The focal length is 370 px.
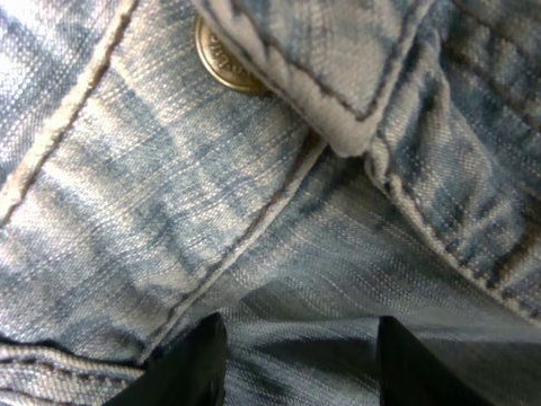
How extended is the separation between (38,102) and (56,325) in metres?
0.06

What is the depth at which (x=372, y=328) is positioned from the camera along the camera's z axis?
0.352 ft

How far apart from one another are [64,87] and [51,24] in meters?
0.01

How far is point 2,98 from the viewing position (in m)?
0.07

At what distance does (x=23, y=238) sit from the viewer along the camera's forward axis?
0.09 meters

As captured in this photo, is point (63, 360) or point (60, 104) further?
point (63, 360)

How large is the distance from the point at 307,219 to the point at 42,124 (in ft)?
0.20

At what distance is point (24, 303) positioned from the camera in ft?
0.30

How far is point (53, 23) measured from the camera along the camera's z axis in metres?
0.07

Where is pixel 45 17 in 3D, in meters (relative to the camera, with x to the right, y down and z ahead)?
(-0.041, -0.034, 0.070)

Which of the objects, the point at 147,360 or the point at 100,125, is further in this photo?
the point at 147,360

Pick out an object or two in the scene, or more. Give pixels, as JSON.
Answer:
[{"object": "brass button", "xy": [230, 56]}]

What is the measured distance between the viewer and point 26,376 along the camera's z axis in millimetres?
99

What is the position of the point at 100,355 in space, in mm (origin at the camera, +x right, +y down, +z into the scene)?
(-45, 41, 101)

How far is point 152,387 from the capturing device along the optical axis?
2.43 inches

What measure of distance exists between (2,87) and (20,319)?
0.179 feet

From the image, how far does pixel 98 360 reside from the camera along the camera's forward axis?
10.2 centimetres

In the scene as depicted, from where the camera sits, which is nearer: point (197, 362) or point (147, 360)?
point (197, 362)
